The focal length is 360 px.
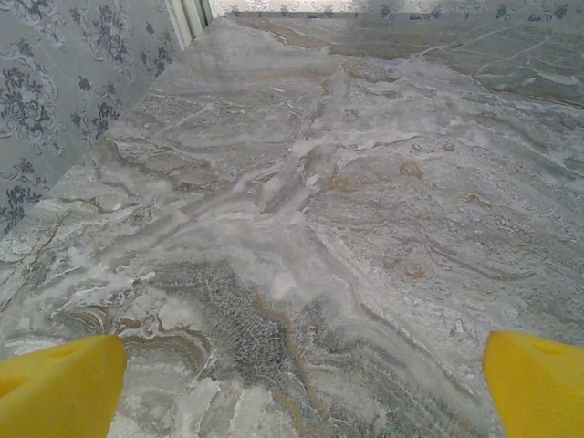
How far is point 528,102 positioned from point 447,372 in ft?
0.690

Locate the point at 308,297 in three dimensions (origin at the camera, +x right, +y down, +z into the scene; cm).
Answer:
(0.6, 3.8, 17.4)

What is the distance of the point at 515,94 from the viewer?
0.262m

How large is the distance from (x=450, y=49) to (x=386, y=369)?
0.941 ft

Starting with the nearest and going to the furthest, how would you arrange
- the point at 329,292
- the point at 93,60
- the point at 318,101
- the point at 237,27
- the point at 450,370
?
the point at 450,370 → the point at 329,292 → the point at 318,101 → the point at 93,60 → the point at 237,27

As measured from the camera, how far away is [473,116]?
251mm

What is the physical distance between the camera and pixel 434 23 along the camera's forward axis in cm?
35.1

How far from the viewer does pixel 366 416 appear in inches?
5.45

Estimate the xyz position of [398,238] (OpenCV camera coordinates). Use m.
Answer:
(0.054, 0.010, 0.191)

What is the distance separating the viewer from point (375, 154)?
0.235m

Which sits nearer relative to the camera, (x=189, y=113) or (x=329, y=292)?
(x=329, y=292)

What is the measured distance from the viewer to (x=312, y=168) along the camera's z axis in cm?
23.2

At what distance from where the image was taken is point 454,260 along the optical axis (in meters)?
0.179

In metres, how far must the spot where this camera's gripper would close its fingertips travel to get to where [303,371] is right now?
0.066

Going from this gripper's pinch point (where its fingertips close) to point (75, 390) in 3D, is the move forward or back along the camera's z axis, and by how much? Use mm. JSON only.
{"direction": "back", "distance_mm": 18}

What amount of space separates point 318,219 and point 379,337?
0.074m

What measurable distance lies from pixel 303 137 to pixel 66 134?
21.0cm

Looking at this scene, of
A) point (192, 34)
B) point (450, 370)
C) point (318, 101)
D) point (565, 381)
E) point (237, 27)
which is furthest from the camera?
point (192, 34)

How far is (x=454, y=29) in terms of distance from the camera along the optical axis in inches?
13.27

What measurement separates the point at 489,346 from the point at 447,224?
4.38 inches

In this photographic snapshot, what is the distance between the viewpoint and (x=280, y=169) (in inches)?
9.23

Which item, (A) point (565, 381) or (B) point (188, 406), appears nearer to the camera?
(A) point (565, 381)

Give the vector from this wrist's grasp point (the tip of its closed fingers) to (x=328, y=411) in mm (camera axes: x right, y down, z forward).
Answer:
(12, 41, 48)

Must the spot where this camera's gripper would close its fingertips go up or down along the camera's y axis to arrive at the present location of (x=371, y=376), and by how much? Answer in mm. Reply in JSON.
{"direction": "down", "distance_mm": 30}

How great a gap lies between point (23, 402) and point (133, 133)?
0.824 feet

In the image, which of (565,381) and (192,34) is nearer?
(565,381)

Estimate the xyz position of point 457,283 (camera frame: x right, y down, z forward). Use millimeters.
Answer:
(77, 31, 171)
